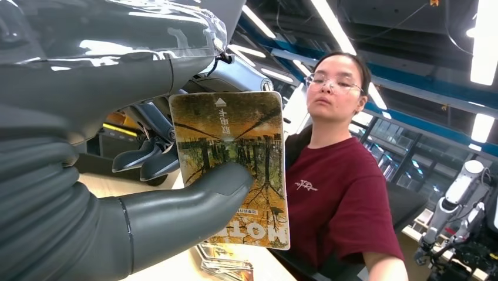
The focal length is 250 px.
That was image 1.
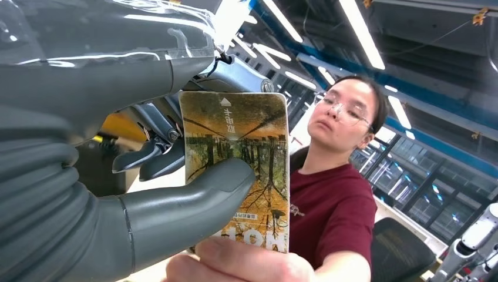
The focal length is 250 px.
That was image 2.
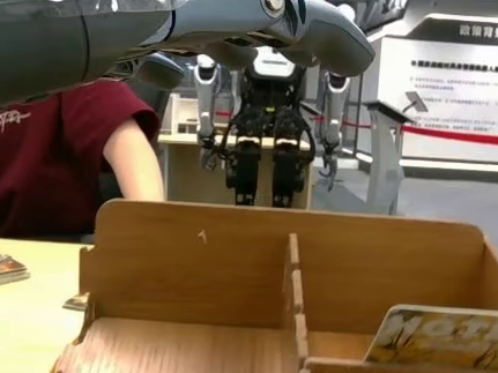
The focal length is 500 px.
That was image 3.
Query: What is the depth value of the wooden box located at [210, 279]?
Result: around 24.5 centimeters
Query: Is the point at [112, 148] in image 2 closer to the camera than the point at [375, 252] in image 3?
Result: nope
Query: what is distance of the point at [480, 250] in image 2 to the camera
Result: around 135.2 centimeters
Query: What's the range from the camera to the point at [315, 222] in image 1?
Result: around 67.4 centimeters
